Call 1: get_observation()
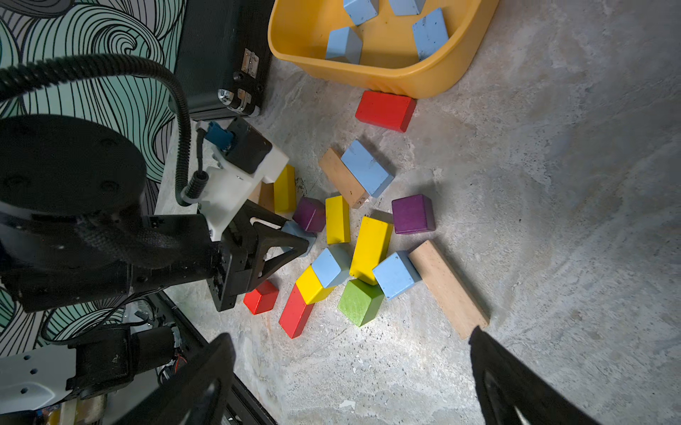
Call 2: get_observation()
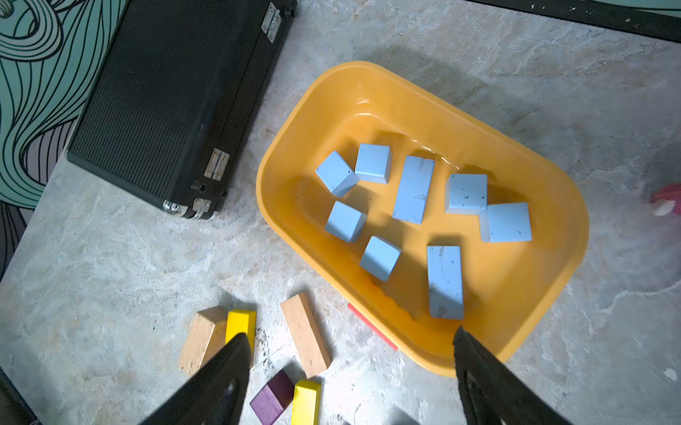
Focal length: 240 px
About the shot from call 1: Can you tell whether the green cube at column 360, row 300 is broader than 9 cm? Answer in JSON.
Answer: {"answer": false}
